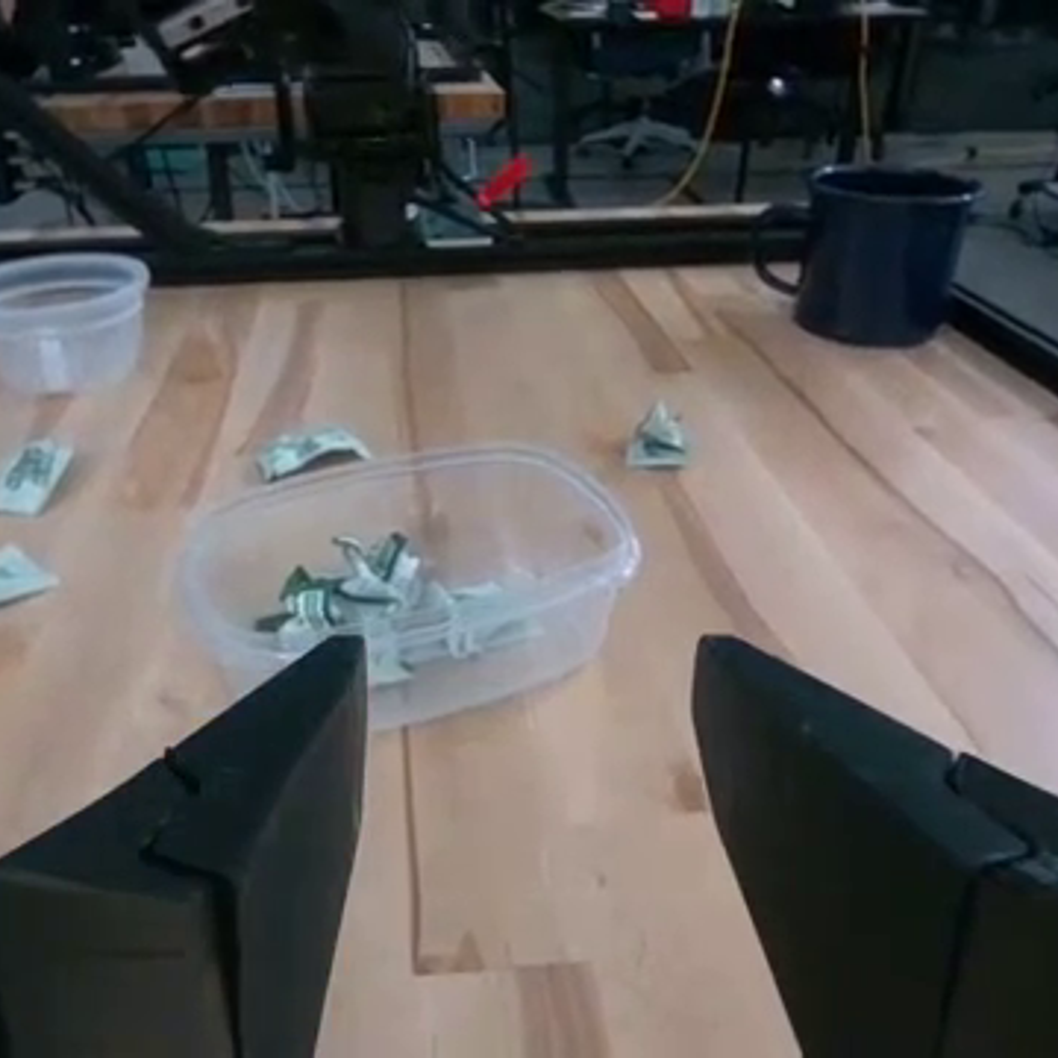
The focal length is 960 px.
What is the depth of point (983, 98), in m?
4.099
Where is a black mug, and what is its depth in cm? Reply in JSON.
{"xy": [880, 248], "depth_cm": 55.5}
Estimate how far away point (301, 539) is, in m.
0.358
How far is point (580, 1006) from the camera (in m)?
0.224
